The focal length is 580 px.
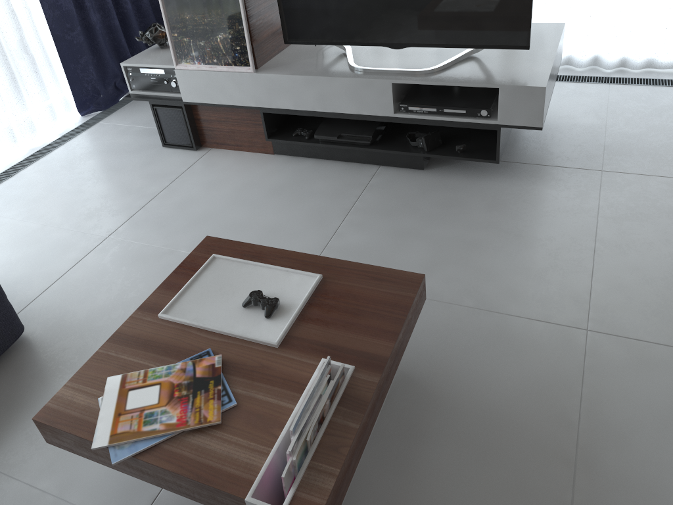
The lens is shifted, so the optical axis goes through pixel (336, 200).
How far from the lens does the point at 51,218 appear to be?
2964mm

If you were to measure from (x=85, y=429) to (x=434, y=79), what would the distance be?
1948 millimetres

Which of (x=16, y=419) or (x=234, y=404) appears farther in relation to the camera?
(x=16, y=419)

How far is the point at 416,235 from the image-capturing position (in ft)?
8.19

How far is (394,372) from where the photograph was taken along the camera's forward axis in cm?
157

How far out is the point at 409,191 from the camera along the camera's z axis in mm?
2795

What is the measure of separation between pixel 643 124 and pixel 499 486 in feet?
7.49

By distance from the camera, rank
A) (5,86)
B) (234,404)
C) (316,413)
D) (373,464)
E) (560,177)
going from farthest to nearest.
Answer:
1. (5,86)
2. (560,177)
3. (373,464)
4. (234,404)
5. (316,413)

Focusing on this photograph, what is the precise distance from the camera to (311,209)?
2.76m

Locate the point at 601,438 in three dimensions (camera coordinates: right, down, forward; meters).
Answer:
(0.74, 0.66, 1.62)

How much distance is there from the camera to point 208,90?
10.3 feet

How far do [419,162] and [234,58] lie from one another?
109cm

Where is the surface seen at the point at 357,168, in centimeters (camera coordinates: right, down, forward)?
(11, -17, 304)

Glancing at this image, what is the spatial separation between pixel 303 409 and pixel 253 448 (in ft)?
0.47

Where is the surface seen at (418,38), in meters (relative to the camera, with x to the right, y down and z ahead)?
(0.39, -0.76, 2.73)

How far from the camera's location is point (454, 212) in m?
2.61

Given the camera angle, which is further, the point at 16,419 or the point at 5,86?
the point at 5,86

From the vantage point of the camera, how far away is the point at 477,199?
105 inches

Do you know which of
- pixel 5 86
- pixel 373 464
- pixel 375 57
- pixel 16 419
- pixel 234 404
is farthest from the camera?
pixel 5 86

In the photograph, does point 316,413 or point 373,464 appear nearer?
point 316,413

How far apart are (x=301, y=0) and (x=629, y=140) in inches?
71.2

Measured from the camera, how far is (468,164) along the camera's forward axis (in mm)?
2950

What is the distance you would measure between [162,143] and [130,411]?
2304 mm
